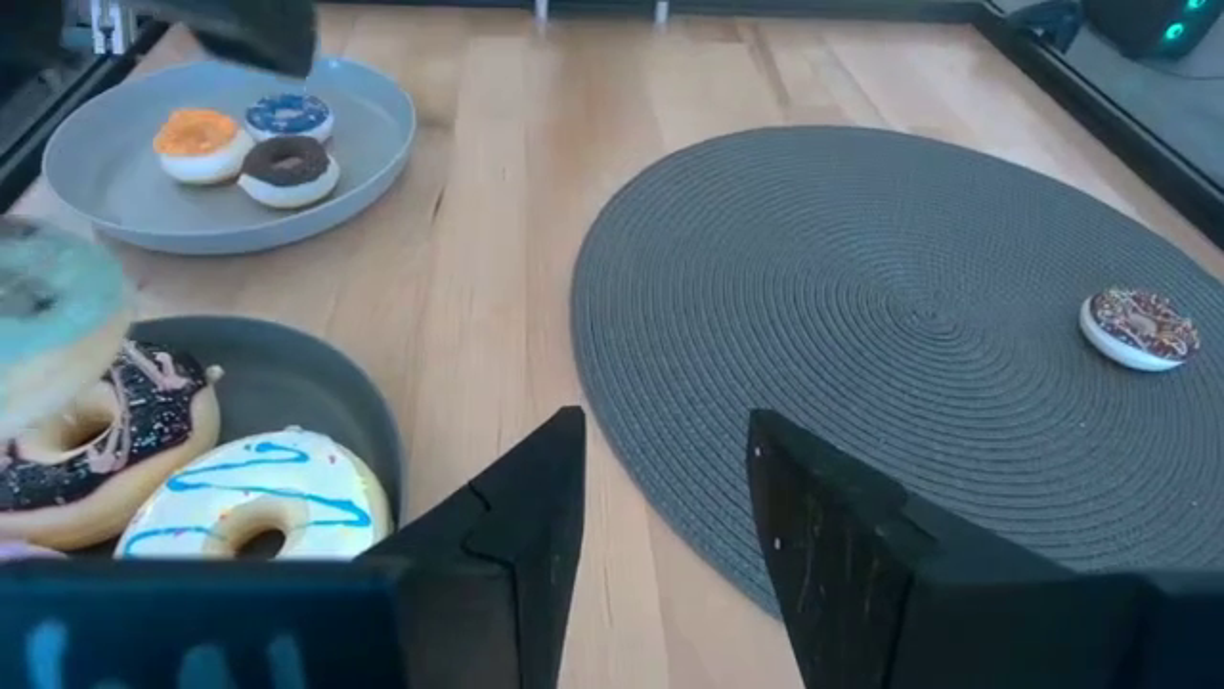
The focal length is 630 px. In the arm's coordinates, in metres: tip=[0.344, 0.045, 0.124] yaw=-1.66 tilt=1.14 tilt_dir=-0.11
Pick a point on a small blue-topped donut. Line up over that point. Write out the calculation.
Small blue-topped donut: at (287, 113)
Where the gripper would land: (624, 680)
Offset right in the picture ≈ -0.203 m
Offset up in the picture ≈ 0.297 m
Picture right, in the arm's axes = (cos(yaw), sin(yaw)) = (cos(-1.66), sin(-1.66)) = (-0.089, -0.996)
Picture up, in the arm's axes = (-sin(yaw), cos(yaw)) = (0.996, -0.089)
Move = offset right * picture right + offset up * picture up = -0.203 * (-0.089, -0.996) + 0.297 * (0.996, -0.089) = (0.314, 0.176) m
Goal = tip + move = (0.344, 0.045) + (0.314, 0.176) = (0.658, 0.221) m
Length of the move = sqrt(0.314^2 + 0.176^2) = 0.360 m
Lined up before moving (within 0.02 m)? 0.360 >= 0.02, so no
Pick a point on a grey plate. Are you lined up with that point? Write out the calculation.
Grey plate: at (173, 219)
Where the gripper would land: (624, 680)
Offset right in the picture ≈ -0.241 m
Offset up in the picture ≈ 0.215 m
Picture right, in the arm's axes = (cos(yaw), sin(yaw)) = (cos(-1.66), sin(-1.66)) = (-0.089, -0.996)
Picture up, in the arm's axes = (-sin(yaw), cos(yaw)) = (0.996, -0.089)
Move = offset right * picture right + offset up * picture up = -0.241 * (-0.089, -0.996) + 0.215 * (0.996, -0.089) = (0.236, 0.221) m
Goal = tip + move = (0.344, 0.045) + (0.236, 0.221) = (0.580, 0.266) m
Length of the move = sqrt(0.236^2 + 0.221^2) = 0.323 m
Lined up (within 0.02 m)? 0.323 >= 0.02, so no
